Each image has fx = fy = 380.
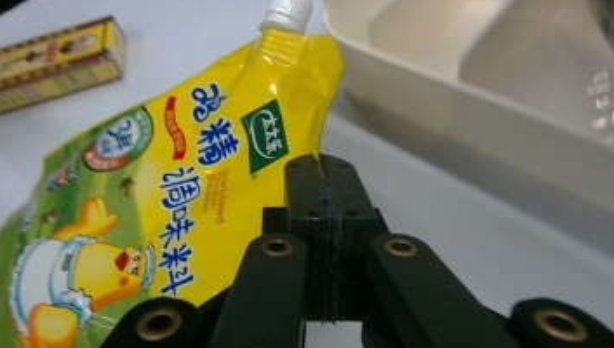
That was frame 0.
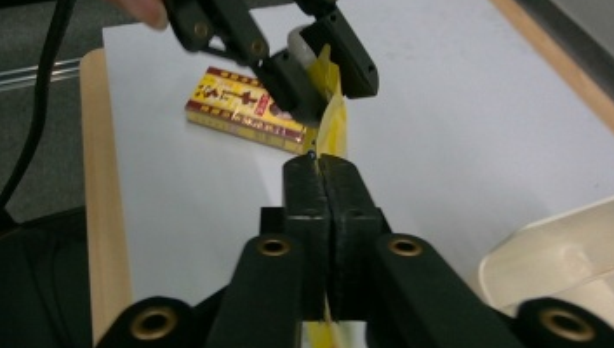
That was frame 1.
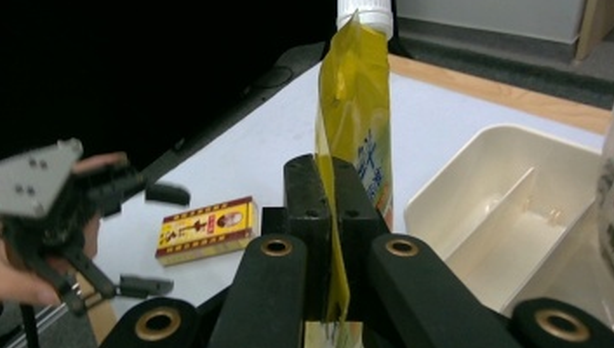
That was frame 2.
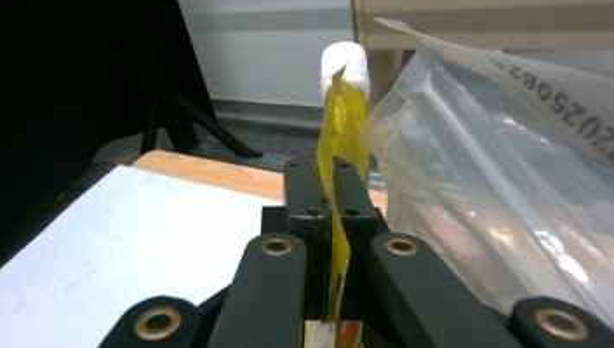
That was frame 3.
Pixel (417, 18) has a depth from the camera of 120.8 cm.
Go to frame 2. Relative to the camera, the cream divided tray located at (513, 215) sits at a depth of 34.5 cm.
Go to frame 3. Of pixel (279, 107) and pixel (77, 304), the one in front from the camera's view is pixel (77, 304).
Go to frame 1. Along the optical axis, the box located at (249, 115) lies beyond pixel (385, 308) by 28.4 cm.
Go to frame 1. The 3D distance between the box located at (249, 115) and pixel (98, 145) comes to 15.3 cm.
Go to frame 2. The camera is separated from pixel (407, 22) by 172.0 cm.
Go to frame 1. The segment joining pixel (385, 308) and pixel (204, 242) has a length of 26.4 cm.
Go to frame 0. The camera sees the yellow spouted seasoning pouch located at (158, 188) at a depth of 13.7 cm.
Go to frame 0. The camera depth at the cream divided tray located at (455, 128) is 19.3 cm.
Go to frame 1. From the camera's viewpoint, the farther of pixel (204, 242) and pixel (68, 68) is pixel (68, 68).
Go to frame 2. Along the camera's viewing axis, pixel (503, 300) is 31.8 cm out.
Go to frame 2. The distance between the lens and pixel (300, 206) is 8.6 cm.
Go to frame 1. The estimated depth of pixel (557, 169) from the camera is 38.6 cm.
